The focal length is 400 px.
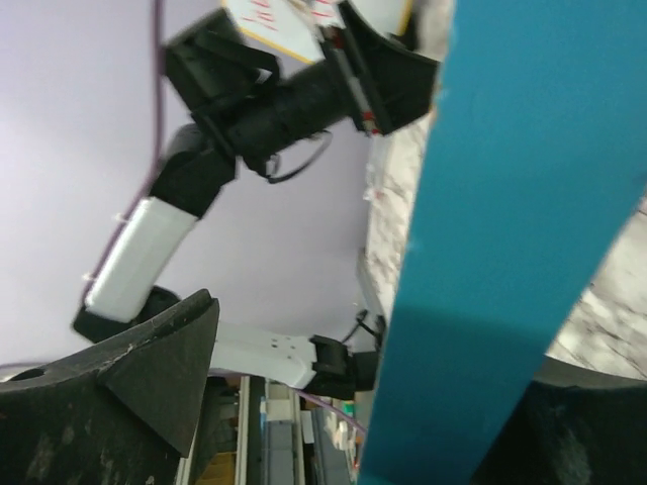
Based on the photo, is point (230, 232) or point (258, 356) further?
point (230, 232)

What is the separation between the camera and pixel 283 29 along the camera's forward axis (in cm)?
55.7

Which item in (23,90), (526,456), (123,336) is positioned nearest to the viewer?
(526,456)

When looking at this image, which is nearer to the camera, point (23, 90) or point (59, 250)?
point (23, 90)

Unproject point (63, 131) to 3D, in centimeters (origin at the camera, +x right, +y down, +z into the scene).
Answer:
(-45.0, -19.4, 66.8)

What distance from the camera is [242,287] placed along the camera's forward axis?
88.6 cm

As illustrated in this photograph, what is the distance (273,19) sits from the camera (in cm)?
55.4

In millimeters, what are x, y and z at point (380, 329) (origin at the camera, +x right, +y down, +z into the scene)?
(94, 147, 690)

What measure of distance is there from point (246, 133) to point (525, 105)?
331mm

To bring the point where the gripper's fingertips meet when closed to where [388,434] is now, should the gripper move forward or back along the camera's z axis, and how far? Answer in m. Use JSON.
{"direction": "back", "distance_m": 0.079}

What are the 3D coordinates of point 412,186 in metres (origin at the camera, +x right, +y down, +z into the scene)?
(0.113, -0.077, 0.517)

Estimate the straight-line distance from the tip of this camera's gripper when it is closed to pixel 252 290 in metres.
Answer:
0.768

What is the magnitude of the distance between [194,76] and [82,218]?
1.894ft

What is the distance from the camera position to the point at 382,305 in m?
0.694

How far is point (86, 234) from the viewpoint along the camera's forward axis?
2.537ft

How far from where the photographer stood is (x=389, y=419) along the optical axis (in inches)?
2.68

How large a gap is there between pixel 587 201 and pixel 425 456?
51mm

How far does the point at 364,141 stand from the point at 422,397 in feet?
2.291

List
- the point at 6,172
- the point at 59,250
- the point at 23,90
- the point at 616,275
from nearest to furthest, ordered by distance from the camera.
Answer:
the point at 616,275
the point at 23,90
the point at 6,172
the point at 59,250

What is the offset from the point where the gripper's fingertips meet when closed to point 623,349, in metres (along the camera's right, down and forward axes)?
(0.165, 0.036, 0.061)

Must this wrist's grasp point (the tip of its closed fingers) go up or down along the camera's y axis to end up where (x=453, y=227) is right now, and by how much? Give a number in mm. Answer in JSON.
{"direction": "up", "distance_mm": 22}

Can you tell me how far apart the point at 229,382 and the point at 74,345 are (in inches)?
26.04

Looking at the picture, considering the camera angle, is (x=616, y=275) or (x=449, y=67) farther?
(x=616, y=275)

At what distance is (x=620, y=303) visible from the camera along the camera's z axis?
211mm

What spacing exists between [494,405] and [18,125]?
2.741 feet

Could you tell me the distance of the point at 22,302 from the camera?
841 mm

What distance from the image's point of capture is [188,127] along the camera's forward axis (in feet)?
1.223
